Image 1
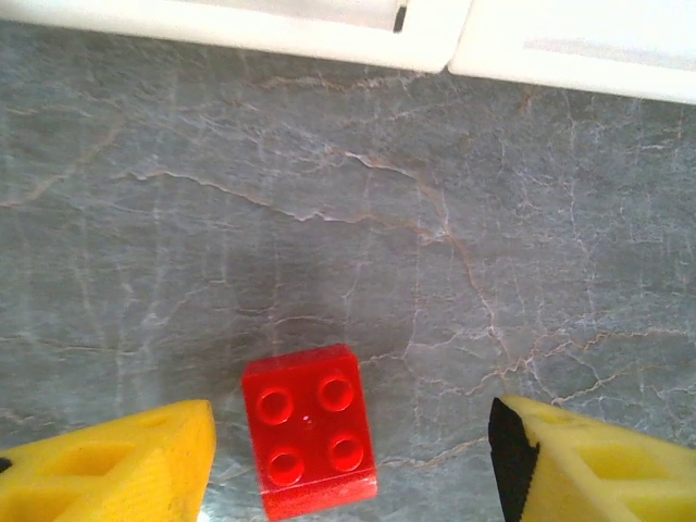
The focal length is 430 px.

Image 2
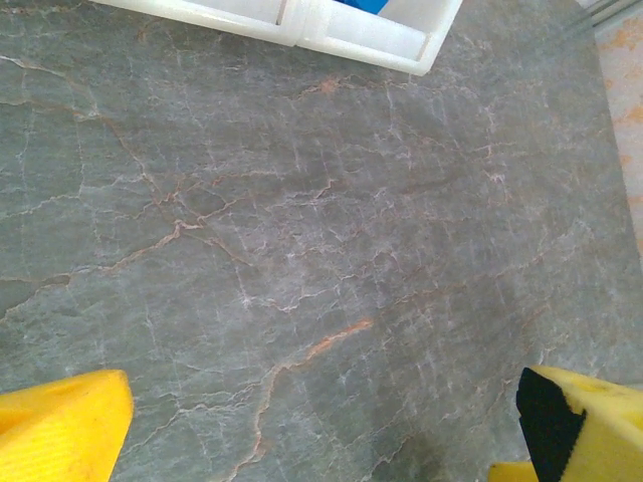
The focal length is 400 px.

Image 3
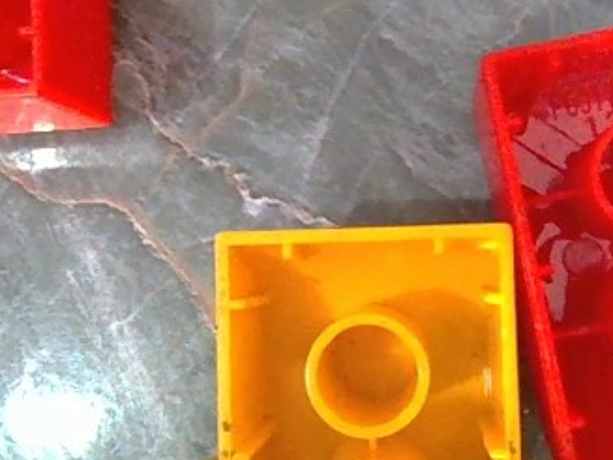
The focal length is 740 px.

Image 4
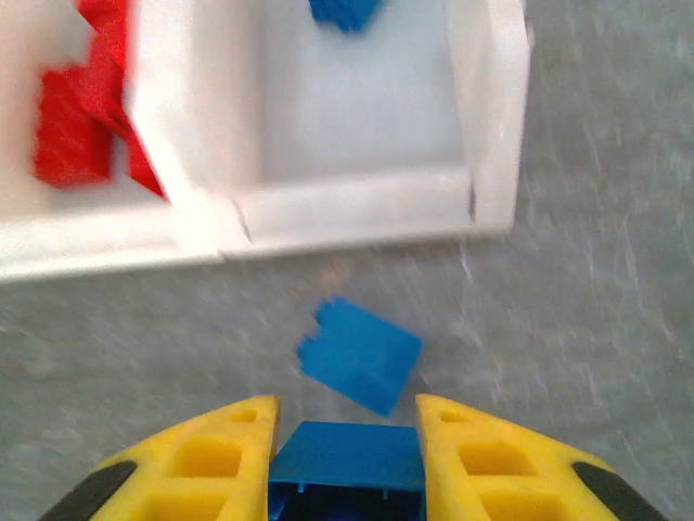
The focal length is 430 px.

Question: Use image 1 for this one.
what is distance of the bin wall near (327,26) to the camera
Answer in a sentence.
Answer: It's roughly 4.0 inches from the lens.

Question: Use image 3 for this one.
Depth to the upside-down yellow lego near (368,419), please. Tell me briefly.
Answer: About 3.1 inches from the camera.

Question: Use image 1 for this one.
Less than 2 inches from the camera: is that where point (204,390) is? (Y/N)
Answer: N

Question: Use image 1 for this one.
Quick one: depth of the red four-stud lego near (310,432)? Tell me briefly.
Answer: 4.4 inches or so.

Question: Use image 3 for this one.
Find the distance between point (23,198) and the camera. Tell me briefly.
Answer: Roughly 4.3 inches from the viewpoint.

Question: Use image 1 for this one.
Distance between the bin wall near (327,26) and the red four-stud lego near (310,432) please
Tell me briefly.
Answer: 4.0 inches or so.

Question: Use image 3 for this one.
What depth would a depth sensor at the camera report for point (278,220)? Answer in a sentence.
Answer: It's roughly 4.1 inches from the lens.

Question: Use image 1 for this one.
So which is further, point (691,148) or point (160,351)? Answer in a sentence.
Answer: The farther one is point (691,148).

